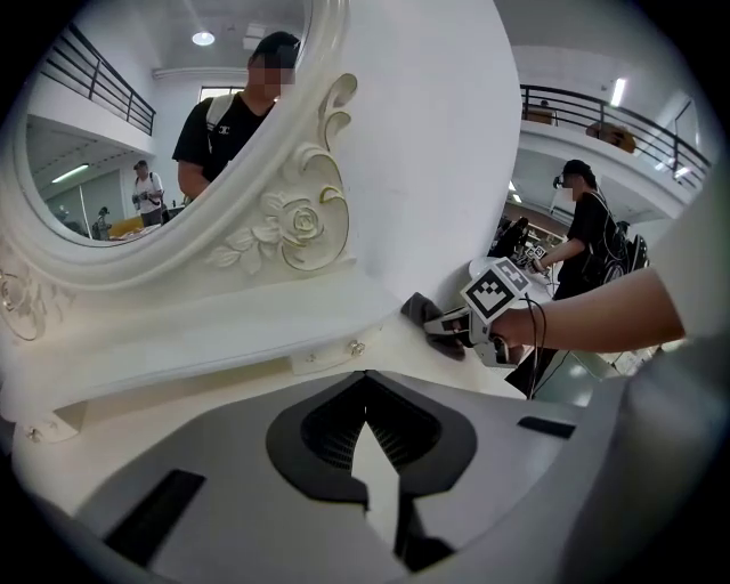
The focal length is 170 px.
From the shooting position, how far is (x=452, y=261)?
75.1 cm

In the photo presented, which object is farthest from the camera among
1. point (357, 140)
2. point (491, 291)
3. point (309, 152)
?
point (357, 140)

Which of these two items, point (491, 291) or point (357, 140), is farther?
point (357, 140)

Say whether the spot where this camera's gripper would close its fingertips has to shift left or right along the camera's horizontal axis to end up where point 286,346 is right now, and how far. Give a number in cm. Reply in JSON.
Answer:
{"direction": "left", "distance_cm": 8.8}

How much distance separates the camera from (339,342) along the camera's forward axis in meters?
0.23

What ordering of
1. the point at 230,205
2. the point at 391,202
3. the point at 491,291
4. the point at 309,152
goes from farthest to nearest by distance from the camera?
the point at 391,202 > the point at 491,291 > the point at 309,152 > the point at 230,205

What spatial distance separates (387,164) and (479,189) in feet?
1.92

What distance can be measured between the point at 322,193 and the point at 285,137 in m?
0.09

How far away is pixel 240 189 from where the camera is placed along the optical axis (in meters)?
0.16

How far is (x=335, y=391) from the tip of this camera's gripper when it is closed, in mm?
37

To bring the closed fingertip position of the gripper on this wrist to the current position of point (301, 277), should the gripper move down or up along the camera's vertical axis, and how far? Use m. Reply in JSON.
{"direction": "up", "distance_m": 0.073}

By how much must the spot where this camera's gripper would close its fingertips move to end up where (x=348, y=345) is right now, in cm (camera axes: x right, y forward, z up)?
(-3.0, 13.1, -2.7)

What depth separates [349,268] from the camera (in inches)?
12.95

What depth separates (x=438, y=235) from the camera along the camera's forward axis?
0.56m

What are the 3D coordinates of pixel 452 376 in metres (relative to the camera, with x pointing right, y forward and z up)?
(0.154, 0.263, -0.153)

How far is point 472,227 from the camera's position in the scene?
741 mm

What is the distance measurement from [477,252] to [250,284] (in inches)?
46.10

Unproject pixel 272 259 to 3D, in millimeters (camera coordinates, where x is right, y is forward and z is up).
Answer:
(-134, 233, 44)

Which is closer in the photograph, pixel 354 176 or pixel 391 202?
pixel 354 176

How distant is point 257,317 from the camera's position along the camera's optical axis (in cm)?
19.2

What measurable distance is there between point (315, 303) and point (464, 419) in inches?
8.41

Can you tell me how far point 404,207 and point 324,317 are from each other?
0.34 m

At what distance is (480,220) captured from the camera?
0.77m

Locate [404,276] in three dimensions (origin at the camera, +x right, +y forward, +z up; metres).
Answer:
(0.131, 0.550, 0.042)

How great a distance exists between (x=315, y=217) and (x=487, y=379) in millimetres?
408

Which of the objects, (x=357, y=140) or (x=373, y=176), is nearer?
(x=357, y=140)

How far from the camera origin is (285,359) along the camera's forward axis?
0.24m
